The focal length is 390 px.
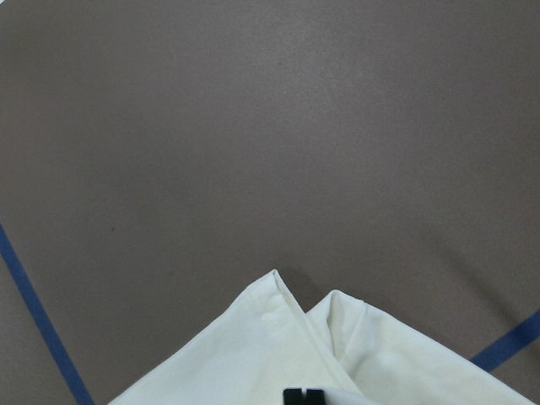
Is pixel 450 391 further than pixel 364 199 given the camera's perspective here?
No

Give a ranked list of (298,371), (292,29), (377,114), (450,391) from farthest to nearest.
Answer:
(292,29)
(377,114)
(298,371)
(450,391)

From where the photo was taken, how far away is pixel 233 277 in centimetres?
23.8

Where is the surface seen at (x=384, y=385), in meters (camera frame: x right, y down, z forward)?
(0.058, 0.094, 0.199)

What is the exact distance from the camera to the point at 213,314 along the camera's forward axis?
237 millimetres

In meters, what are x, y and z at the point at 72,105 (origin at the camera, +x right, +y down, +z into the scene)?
(-0.145, -0.070, 0.284)

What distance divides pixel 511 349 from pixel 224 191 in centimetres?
18.1

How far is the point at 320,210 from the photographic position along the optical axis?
0.763ft

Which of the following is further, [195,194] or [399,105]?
[195,194]

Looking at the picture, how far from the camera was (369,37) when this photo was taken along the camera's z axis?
0.797 ft

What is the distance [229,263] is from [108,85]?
15.7 cm

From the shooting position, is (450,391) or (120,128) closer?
(450,391)

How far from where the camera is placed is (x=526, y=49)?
0.725 ft

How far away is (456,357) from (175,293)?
0.16m

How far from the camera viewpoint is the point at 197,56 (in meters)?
0.27

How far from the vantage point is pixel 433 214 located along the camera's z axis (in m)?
0.22

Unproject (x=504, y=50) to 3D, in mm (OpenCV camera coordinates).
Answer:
(134, -87, 223)

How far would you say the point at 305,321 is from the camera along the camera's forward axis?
0.22m

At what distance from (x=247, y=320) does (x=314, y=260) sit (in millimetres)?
53

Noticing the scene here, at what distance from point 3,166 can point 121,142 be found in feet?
0.32

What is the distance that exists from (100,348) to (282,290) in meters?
0.12

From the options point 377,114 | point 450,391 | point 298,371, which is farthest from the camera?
point 377,114

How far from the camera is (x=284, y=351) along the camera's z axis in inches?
8.61
